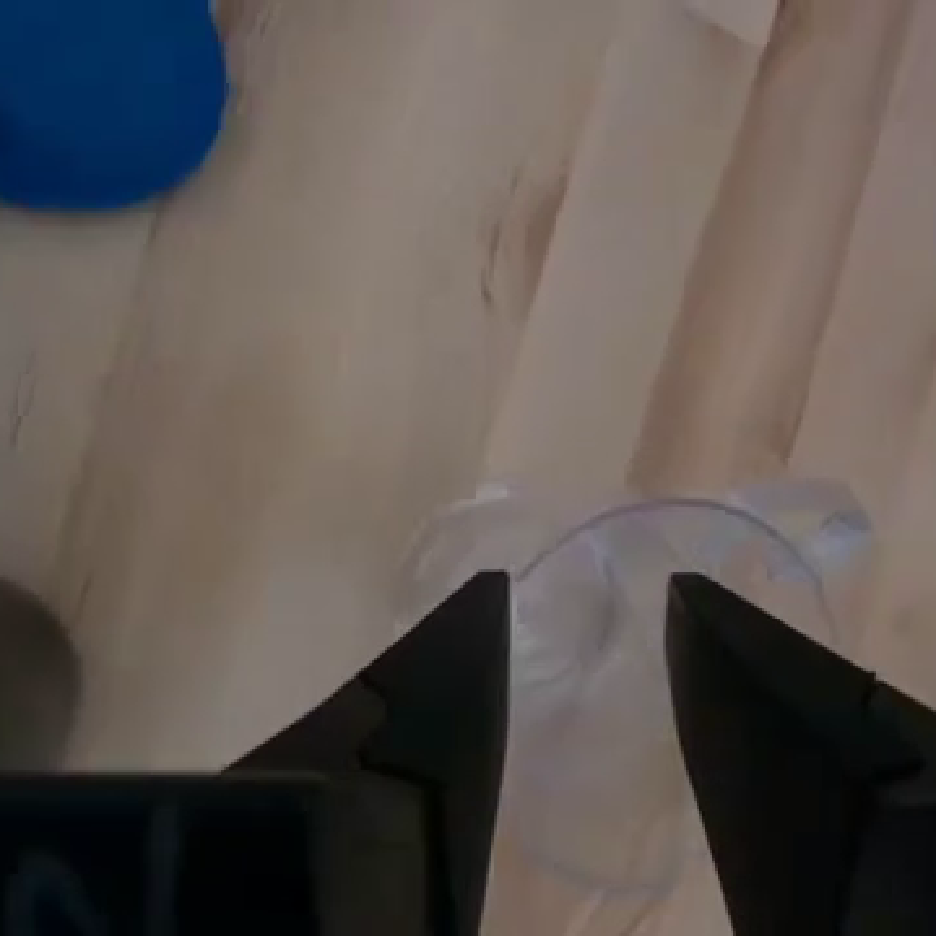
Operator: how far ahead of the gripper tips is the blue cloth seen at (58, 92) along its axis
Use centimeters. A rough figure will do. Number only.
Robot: 9
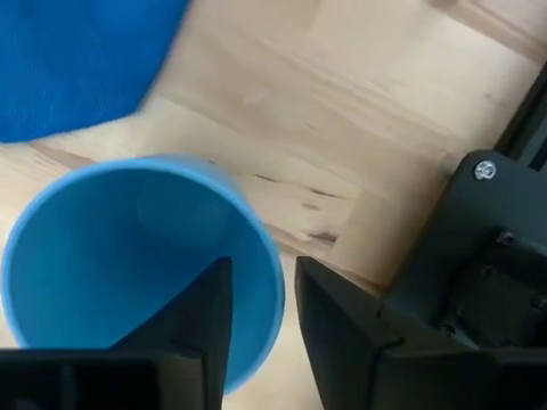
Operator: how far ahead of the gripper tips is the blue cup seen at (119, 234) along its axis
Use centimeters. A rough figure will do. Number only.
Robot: 6
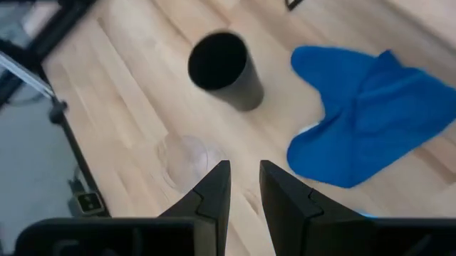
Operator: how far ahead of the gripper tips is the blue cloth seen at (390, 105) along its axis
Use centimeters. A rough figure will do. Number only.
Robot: 19
